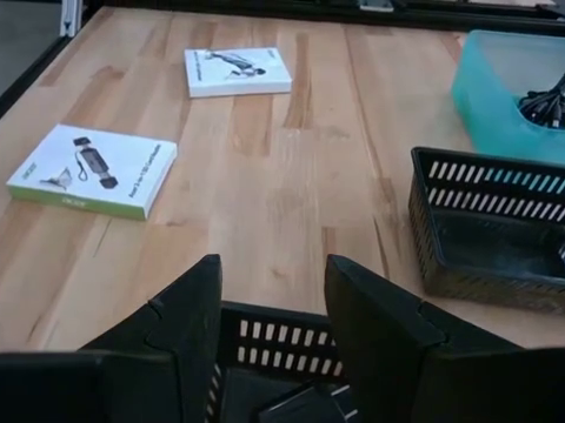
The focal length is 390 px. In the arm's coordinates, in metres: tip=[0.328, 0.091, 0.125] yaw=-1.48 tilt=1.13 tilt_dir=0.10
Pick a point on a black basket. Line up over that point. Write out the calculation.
Black basket: pixel (517, 221)
Spot straight below the gripper: (271, 403)
Error right in the picture: about 0.204 m
Error up in the picture: about 0.147 m
Picture right, in the arm's axes = (cos(yaw), sin(yaw)) = (cos(-1.48), sin(-1.48)) = (0.091, -0.996)
Picture up, in the arm's axes = (-sin(yaw), cos(yaw)) = (0.996, 0.091)
Move = error right * picture right + error up * picture up = 0.204 * (0.091, -0.996) + 0.147 * (0.996, 0.091) = (0.165, -0.190) m
Goal = tip + move = (0.328, 0.091) + (0.165, -0.190) = (0.493, -0.099) m
Length of the move = sqrt(0.165^2 + (-0.190)^2) = 0.252 m
Lined up before moving (within 0.02 m)? 0.252 >= 0.02, so no
